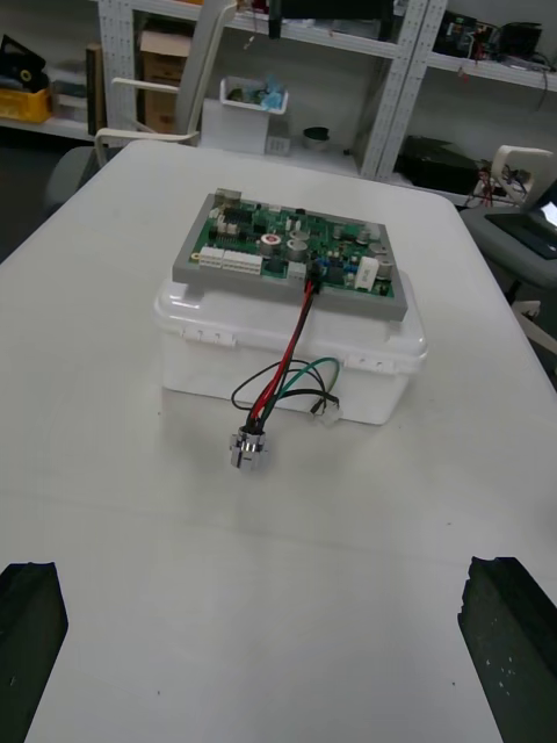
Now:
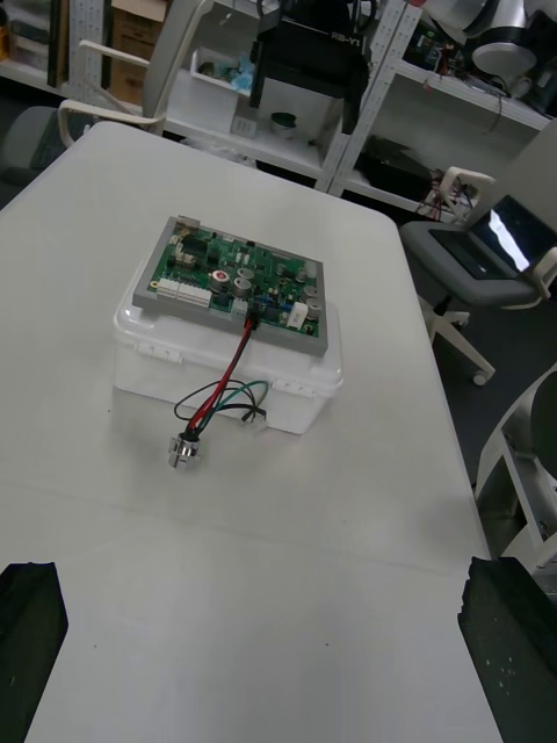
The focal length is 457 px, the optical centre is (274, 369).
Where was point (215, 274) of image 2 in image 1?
[264, 238]
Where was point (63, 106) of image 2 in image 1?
[98, 135]
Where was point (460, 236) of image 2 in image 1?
[520, 218]
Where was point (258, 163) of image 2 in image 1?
hidden
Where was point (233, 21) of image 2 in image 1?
[257, 44]
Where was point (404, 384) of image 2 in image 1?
[494, 363]
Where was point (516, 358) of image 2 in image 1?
out of view
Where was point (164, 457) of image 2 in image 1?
[225, 459]
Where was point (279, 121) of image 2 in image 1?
[311, 135]
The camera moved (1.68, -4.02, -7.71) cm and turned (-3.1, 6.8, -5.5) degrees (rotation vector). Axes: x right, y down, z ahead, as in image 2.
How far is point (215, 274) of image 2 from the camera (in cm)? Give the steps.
Same point in image 1: (264, 238)
Lens distortion: small
Without the rotation = (264, 238) rotated by (3.1, -6.8, 5.5) degrees = (223, 207)
Parallax in y = 207 − 274 = -67 px
Pixels from centre = 207 − 369 = -162 px
Depth = (focal length × move down − pixels from centre × move ahead) / parallax = (457 × (-4.02) − (-162) × (-7.71)) / (-67) = (-1837.14 − 1249.02) / (-67) = -3086.16 / (-67) = 46.1 cm
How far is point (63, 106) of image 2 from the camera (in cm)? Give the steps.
Same point in image 1: (98, 135)
Lens distortion: small
Without the rotation = (98, 135) rotated by (3.1, -6.8, 5.5) degrees = (53, 69)
Parallax in y = 69 − 106 = -37 px
Pixels from centre = 69 − 369 = -300 px
Depth = (focal length × move down − pixels from centre × move ahead) / parallax = (457 × (-4.02) − (-300) × (-7.71)) / (-37) = (-1837.14 − 2313) / (-37) = -4150.14 / (-37) = 112.2 cm
